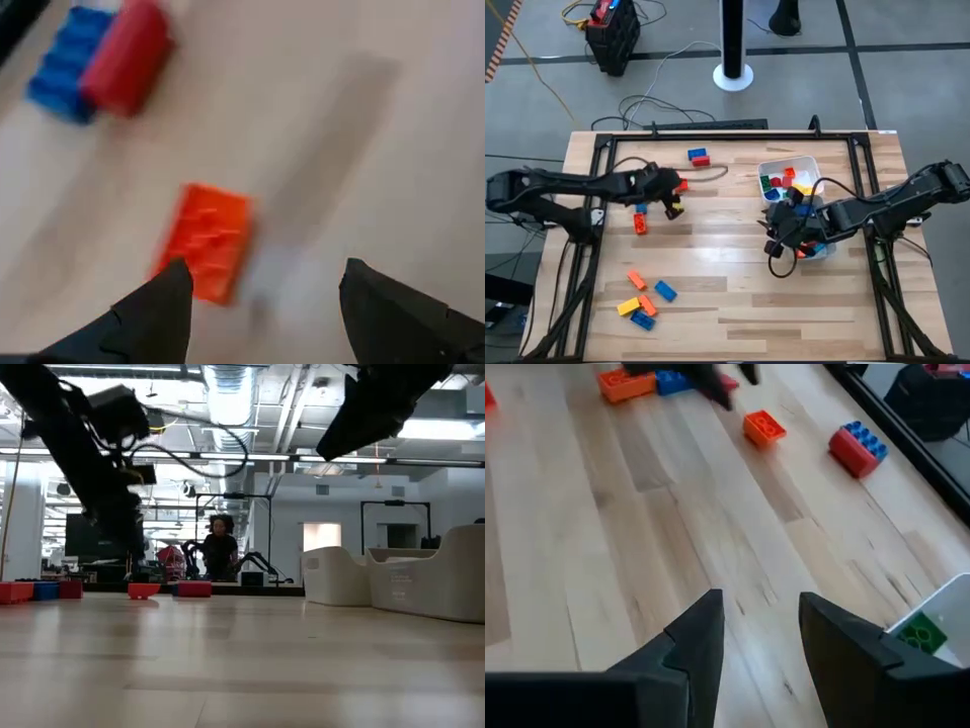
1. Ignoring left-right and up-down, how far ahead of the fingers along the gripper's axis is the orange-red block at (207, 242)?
~50 mm.
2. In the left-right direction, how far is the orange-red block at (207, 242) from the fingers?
Left 20 mm.
